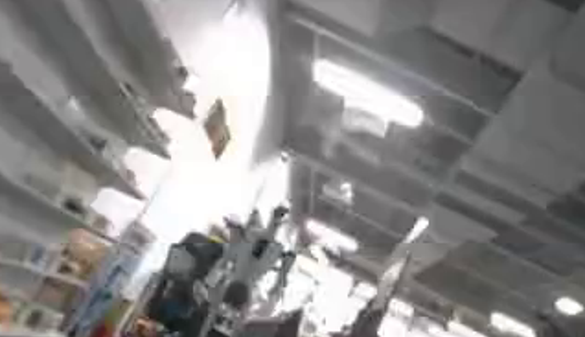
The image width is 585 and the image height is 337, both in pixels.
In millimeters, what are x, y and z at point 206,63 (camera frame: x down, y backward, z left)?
(-856, -5193, 675)

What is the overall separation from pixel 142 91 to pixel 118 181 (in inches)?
26.90

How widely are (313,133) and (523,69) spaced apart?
14.401ft

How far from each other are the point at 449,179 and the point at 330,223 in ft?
11.735

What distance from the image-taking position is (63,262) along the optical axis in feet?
14.015

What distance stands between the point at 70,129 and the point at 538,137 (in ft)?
12.606

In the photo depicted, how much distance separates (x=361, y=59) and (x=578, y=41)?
3230 millimetres

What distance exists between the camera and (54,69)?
319.3cm

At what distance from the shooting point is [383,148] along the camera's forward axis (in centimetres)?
822.1

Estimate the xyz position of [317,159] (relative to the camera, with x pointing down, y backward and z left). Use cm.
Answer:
(-13.8, -936.4, -40.8)

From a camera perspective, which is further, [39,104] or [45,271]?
[45,271]

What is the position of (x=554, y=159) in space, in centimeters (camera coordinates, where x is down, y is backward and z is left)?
(-8.8, -531.0, -240.6)

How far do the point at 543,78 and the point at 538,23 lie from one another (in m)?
0.531

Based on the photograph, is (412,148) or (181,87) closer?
(181,87)

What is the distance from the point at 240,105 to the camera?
6687mm

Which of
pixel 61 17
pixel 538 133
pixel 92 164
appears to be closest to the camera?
pixel 61 17

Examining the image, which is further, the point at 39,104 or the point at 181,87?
the point at 181,87

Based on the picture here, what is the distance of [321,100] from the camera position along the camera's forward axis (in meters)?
8.090

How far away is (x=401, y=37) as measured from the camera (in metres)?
6.114

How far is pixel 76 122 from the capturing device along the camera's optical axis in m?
3.638

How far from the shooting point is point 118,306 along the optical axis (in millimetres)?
5637

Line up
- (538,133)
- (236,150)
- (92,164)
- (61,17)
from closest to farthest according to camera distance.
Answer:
(61,17) → (92,164) → (538,133) → (236,150)

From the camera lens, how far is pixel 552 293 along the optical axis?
30.536 feet
